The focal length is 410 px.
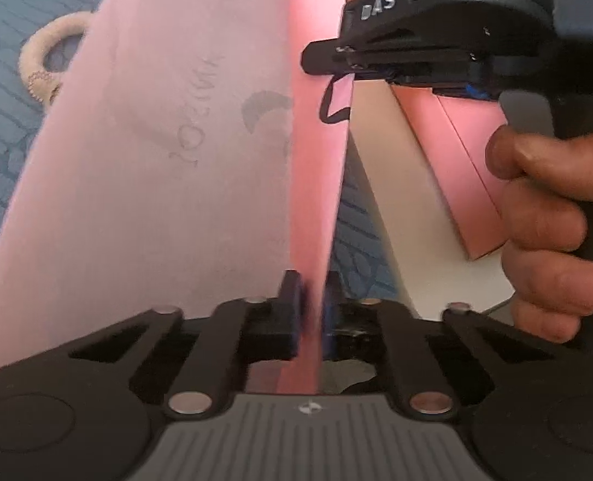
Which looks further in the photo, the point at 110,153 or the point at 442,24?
the point at 110,153

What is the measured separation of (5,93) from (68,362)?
0.14m

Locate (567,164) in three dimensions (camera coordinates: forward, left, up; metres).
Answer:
(0.099, -0.079, 0.020)

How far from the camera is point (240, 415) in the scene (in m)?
0.06

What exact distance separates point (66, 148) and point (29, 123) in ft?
0.08

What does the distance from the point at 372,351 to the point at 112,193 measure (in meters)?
0.11

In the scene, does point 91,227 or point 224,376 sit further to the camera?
point 91,227

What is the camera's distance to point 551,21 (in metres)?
0.08

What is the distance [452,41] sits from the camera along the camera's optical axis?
0.362ft

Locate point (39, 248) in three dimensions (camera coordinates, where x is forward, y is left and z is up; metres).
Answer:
(0.128, 0.094, -0.006)

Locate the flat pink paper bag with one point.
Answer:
(182,148)

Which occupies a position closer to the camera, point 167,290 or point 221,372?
point 221,372

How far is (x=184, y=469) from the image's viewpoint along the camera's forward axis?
4.8cm

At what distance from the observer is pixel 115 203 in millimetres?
150

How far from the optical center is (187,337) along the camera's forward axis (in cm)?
9.3

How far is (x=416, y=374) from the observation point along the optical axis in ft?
0.23

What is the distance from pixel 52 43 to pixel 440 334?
206 millimetres

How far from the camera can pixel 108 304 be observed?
13.7cm
